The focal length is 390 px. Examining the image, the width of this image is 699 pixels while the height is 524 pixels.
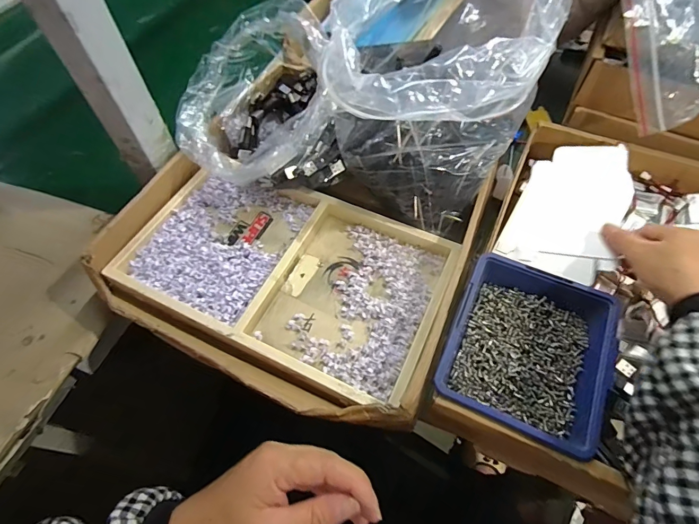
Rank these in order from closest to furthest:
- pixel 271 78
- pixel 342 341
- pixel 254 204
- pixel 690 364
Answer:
pixel 690 364 < pixel 342 341 < pixel 254 204 < pixel 271 78

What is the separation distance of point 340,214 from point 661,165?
0.372m

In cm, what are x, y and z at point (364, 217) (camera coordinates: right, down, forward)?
(1.7, -5.0, 44.1)

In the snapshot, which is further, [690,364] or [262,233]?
[262,233]

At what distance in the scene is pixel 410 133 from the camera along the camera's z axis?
1.226ft

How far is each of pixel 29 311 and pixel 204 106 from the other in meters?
0.294

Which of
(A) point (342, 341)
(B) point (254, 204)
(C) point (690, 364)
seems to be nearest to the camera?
(C) point (690, 364)

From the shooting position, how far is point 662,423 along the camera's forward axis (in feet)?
0.838

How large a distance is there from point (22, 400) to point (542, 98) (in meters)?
0.898

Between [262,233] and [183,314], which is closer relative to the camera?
[183,314]

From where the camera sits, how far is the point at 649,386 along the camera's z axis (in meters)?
0.256

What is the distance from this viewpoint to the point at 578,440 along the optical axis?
0.289 metres

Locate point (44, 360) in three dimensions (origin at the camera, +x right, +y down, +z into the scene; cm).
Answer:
(-30.0, 9.7, 38.2)

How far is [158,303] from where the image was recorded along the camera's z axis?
1.286 ft

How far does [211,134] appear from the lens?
458 millimetres

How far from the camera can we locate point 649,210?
1.453ft

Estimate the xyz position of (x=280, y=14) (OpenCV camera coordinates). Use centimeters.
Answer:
(-7.6, -27.2, 42.9)

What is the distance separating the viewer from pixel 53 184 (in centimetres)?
54.3

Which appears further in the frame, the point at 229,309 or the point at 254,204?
the point at 254,204

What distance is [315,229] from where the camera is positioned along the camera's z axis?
1.459 feet

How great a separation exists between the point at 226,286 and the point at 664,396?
0.370 meters

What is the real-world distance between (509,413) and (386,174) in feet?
0.830

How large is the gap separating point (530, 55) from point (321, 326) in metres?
0.308
